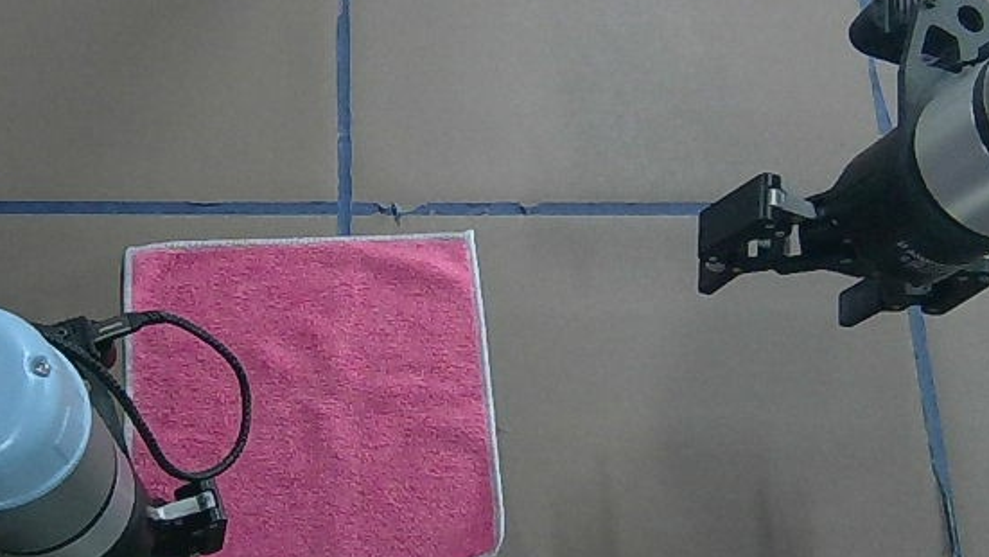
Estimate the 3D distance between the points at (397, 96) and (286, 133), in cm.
8.8
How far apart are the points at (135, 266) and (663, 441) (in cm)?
37.9
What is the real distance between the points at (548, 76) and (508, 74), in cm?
2.9
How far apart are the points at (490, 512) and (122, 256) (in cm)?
31.3
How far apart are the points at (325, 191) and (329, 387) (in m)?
0.149
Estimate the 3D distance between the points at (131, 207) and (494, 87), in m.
0.281
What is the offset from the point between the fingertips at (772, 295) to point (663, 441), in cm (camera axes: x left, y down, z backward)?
4.0, 9.2, -10.3
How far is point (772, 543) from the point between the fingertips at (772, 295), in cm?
17.9
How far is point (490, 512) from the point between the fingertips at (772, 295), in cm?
22.4
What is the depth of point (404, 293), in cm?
87.2
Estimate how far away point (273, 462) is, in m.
0.827
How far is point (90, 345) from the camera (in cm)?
65.4
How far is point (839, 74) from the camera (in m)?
0.941
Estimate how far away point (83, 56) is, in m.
0.939
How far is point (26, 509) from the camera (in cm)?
50.2
